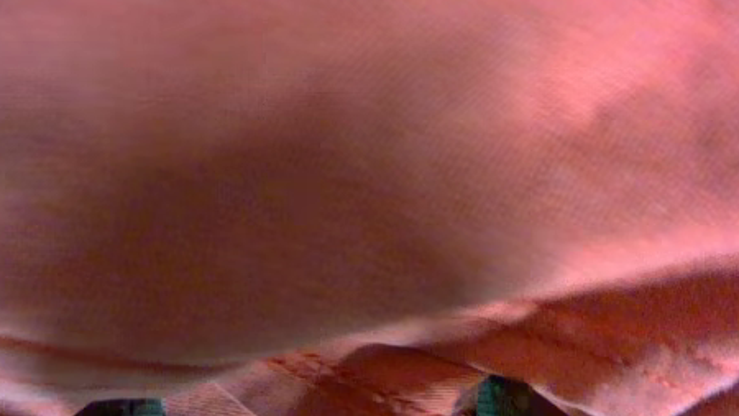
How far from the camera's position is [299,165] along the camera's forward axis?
0.086 metres

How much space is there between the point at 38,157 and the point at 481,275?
0.246ft

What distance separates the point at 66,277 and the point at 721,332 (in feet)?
0.385

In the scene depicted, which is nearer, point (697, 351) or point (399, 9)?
point (399, 9)

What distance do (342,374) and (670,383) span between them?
0.060 m

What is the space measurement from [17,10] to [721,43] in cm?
11.0

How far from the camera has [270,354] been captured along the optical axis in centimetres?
9.5

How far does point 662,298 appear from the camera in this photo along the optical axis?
10.3cm

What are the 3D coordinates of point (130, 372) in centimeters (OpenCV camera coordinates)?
(-4.2, 2.9, 9.1)

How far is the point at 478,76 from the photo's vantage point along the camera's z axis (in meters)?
0.086

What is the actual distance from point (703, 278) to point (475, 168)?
0.050 metres

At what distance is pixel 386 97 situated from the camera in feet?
0.280

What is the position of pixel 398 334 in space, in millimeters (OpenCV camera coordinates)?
(5, 23, 97)

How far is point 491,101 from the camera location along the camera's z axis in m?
0.088

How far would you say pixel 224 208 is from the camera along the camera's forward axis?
86mm

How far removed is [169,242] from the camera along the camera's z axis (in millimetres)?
86

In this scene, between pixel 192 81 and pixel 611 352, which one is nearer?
pixel 192 81

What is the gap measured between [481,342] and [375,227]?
0.098 feet

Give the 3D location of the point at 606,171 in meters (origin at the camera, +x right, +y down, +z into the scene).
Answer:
(0.040, -0.006, 0.093)

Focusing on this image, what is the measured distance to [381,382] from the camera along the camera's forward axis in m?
0.098
